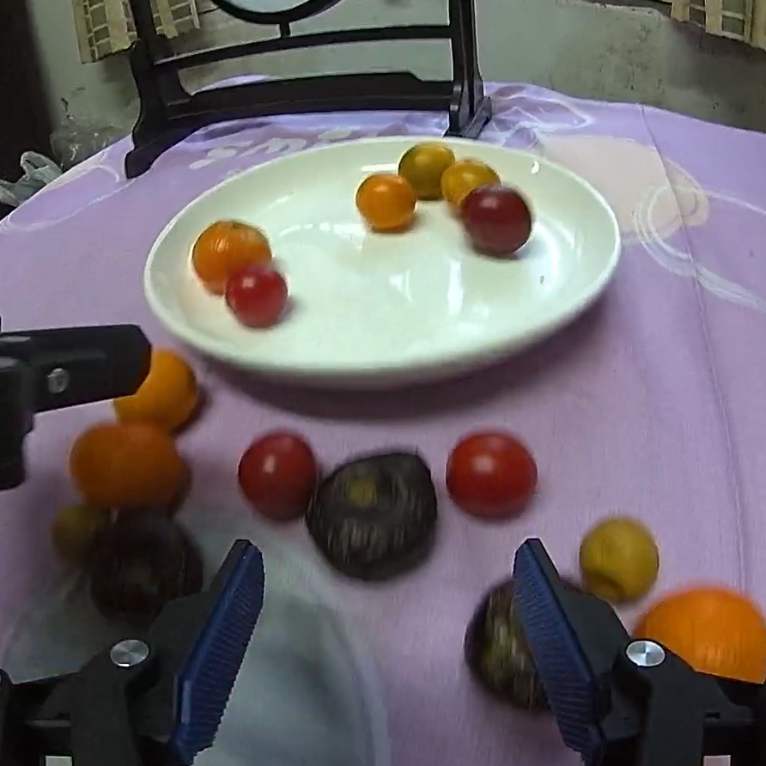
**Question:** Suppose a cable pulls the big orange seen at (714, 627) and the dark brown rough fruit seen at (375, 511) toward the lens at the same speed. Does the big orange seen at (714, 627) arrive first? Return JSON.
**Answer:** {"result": "yes"}

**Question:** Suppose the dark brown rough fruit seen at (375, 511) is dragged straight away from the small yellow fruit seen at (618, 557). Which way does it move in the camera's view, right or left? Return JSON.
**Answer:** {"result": "left"}

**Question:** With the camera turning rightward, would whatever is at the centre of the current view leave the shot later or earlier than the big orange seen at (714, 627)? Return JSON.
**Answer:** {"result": "earlier"}

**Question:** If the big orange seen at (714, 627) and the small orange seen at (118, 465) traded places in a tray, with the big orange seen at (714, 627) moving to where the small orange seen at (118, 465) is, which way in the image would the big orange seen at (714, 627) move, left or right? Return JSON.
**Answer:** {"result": "left"}

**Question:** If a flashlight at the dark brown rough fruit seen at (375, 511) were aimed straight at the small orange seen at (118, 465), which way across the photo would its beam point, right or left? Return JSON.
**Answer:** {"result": "left"}

